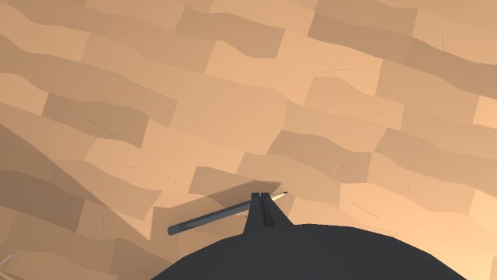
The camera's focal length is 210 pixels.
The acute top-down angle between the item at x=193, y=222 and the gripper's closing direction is 18°.
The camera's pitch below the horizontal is 88°.
